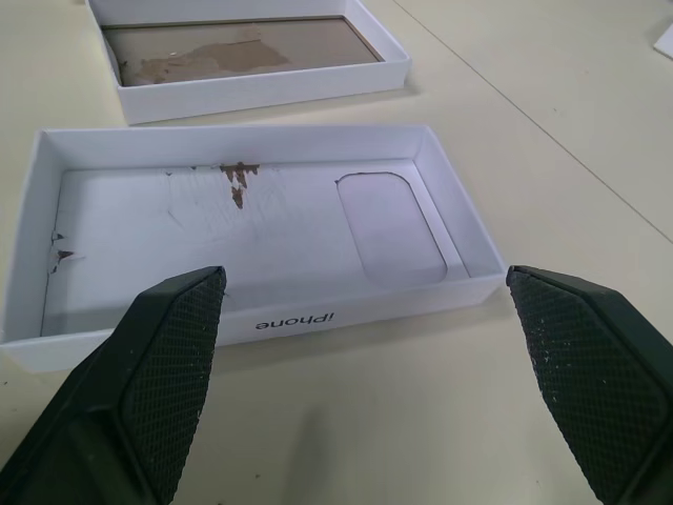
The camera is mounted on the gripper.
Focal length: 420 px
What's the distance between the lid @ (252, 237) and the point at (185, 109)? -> It's about 93 millimeters.
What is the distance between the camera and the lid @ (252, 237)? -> 193 millimeters from the camera.
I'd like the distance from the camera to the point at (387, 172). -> That's 237 millimeters.
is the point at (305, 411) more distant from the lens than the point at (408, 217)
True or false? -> False.
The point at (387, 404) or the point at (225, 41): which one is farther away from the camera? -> The point at (225, 41) is the farther one.
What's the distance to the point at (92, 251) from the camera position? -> 173 millimeters or so.
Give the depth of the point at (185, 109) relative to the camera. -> Maybe 230 millimeters.
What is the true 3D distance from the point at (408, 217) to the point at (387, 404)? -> 101 millimeters or so.
